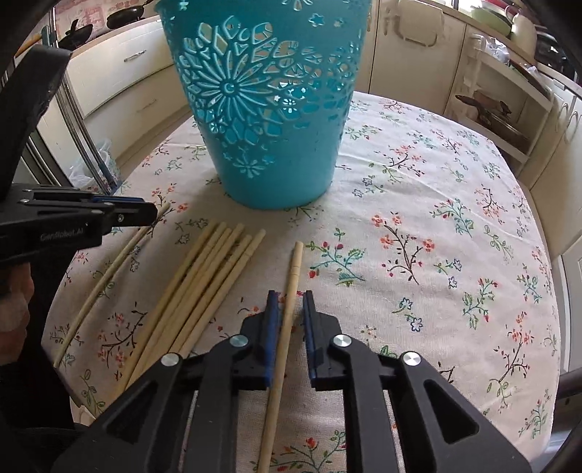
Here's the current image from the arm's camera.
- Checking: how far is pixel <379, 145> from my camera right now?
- 21.8 cm
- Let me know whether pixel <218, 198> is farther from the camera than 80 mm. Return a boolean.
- true
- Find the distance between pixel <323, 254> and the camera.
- 14.7 cm
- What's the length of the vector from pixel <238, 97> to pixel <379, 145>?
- 18.3 cm
